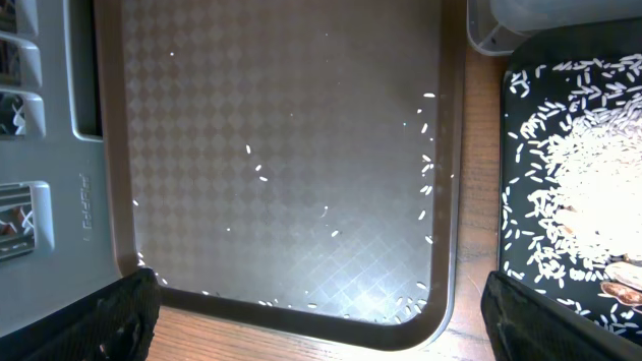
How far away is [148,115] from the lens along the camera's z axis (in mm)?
293

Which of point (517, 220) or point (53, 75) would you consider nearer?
point (517, 220)

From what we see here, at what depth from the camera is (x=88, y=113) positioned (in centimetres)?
29.2

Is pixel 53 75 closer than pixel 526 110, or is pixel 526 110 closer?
pixel 526 110

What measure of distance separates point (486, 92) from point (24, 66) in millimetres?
338

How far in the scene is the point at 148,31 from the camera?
0.28m

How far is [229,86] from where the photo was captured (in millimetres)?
264

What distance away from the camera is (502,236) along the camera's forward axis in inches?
8.45

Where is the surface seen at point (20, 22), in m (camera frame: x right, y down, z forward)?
(-0.229, -0.120, 0.246)

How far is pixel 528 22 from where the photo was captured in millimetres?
190

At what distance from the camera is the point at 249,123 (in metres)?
0.26

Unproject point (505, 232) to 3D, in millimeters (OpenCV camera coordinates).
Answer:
(119, 33, 214)

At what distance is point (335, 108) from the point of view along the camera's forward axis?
23.9 centimetres

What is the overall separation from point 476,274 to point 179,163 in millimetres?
251

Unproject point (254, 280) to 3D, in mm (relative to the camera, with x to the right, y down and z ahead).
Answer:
(-56, 84, 277)

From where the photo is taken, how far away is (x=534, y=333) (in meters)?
0.07

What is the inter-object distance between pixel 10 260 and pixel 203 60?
0.705 ft

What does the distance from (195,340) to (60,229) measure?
15.5cm

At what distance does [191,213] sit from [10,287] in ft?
0.46

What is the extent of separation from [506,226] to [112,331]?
217 millimetres

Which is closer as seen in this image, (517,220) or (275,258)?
(517,220)
